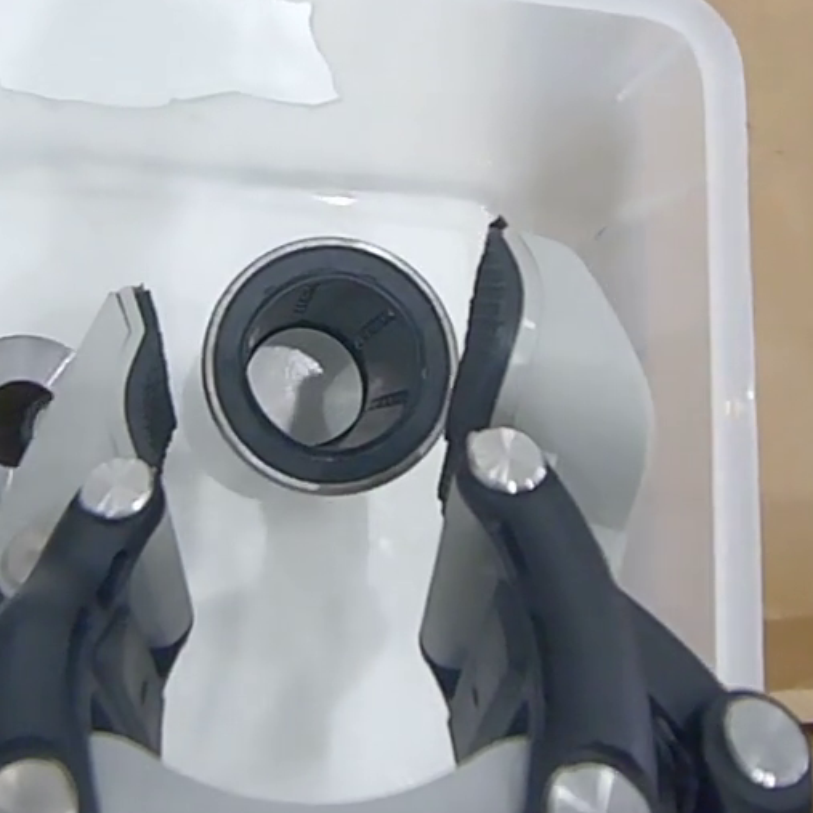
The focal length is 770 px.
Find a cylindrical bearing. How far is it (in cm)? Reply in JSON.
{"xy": [382, 356], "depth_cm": 17.2}
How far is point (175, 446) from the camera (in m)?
0.215
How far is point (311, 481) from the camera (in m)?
0.150
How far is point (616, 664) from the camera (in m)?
0.069
